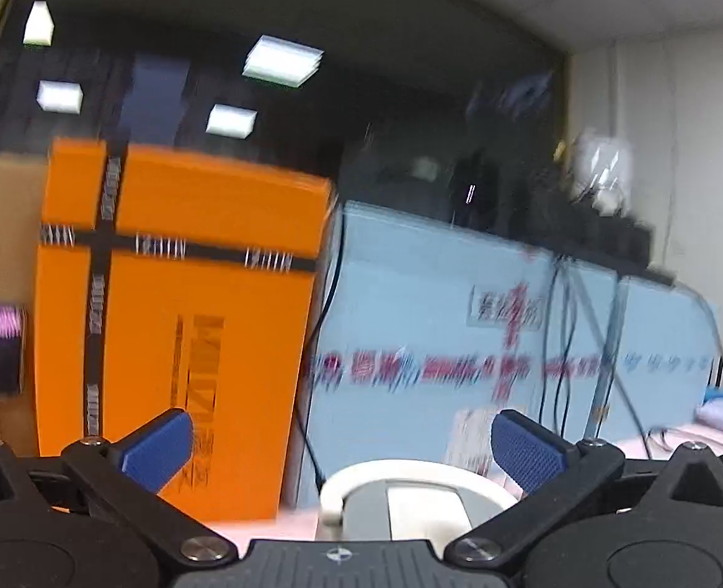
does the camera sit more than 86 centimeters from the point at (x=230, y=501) No.
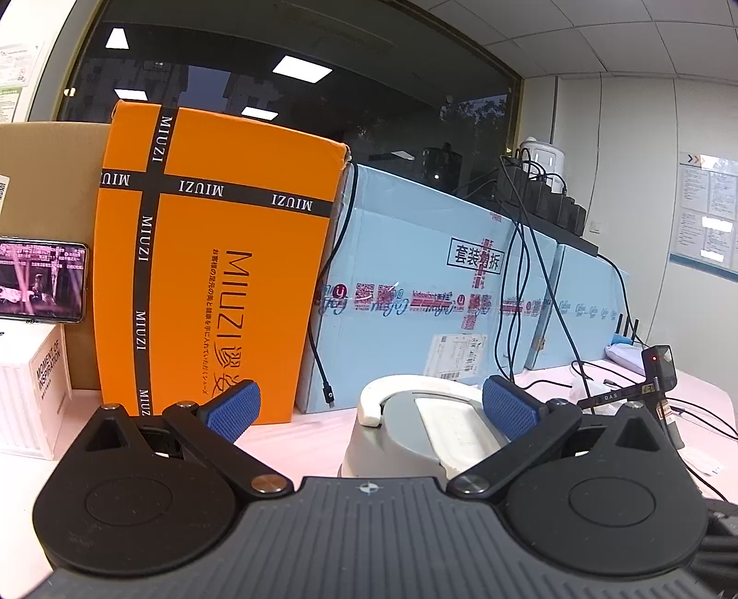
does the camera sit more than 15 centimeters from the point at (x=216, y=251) Yes.
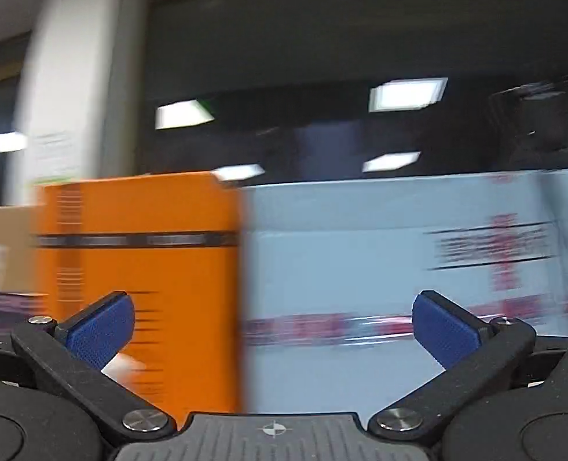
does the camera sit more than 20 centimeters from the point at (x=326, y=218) Yes.
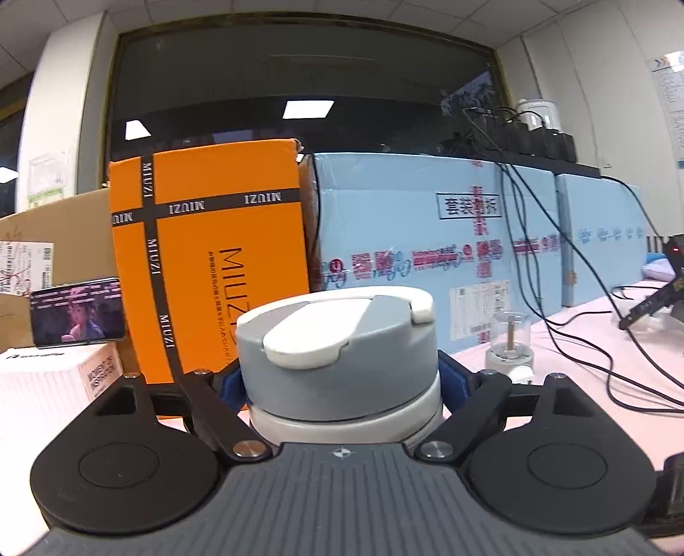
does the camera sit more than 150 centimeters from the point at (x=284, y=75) Yes.
